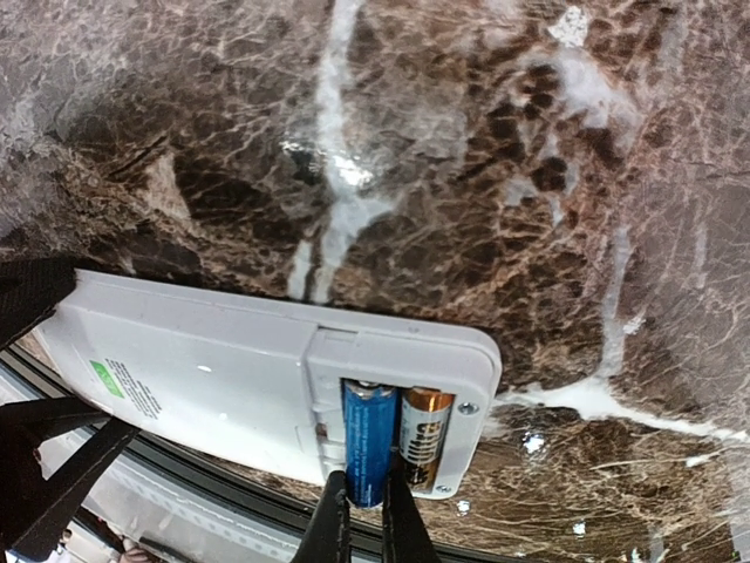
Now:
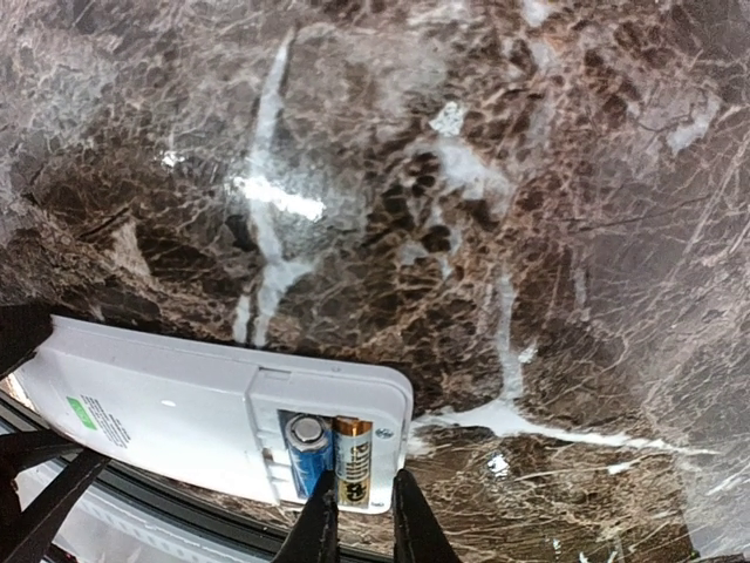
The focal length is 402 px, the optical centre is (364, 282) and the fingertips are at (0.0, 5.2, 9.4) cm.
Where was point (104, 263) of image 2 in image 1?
[136, 205]
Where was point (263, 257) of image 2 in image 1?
[331, 192]
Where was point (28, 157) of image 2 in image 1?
[52, 89]
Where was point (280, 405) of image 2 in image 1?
[344, 372]
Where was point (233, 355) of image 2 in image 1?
[287, 312]
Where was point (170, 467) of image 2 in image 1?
[205, 445]
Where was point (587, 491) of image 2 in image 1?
[659, 483]
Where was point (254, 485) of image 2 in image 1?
[302, 464]
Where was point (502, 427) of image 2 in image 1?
[590, 409]
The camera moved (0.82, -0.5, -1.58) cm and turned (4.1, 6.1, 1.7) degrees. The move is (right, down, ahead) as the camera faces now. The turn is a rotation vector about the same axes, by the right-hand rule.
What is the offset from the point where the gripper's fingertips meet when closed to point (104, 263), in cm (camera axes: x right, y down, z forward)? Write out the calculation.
Match in image 1: (136, 205)
Lens distortion: too large to triangulate
Depth by eye ≈ 9.0 cm
Right of the camera ≈ -6.8 cm
Down from the camera ≈ -0.5 cm
From the fingertips = (right, down, depth) - fingertips = (-6.8, -0.5, 9.0) - (0.0, 5.2, 9.4) = (-6.8, -5.7, -0.4) cm
Would the fingertips close on that exact spot? no
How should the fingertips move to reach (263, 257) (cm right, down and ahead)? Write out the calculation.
Match in image 1: (331, 192)
Lens distortion: small
Corrected for the turn = (331, 192) rotated by (-4.1, -6.1, -1.7) degrees = (286, 222)
Parallax in y = 222 - 257 = -35 px
Pixels from centre = 222 - 282 = -60 px
Depth = (focal length · move down - pixels from centre · move ahead) / parallax = (402 · (-0.5) - (-60) · (-1.58)) / (-35) = (-201 - 94.8) / (-35) = -295.8 / (-35) = 8.5 cm
Right of the camera = (x - centre x) · depth / focal length = (263 - 364) · 8.5 / 402 = -2.1 cm
Down from the camera = (y - centre y) · depth / focal length = (257 - 282) · 8.5 / 402 = -0.5 cm
From the fingertips = (right, down, depth) - fingertips = (-2.1, -0.5, 8.5) - (0.0, 5.2, 9.4) = (-2.1, -5.7, -0.9) cm
Would the fingertips close on that exact spot? no
